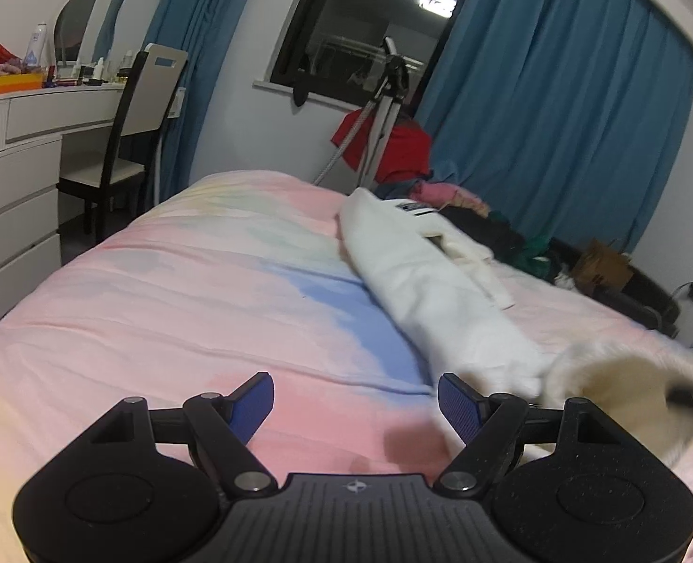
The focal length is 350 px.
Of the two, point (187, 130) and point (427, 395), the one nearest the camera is point (427, 395).
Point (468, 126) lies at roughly 165.4 centimeters from the camera.
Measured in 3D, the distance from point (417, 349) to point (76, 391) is 35.2 centimeters.
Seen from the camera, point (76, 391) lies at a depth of 21.2 centimeters.
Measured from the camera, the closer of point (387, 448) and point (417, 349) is point (387, 448).
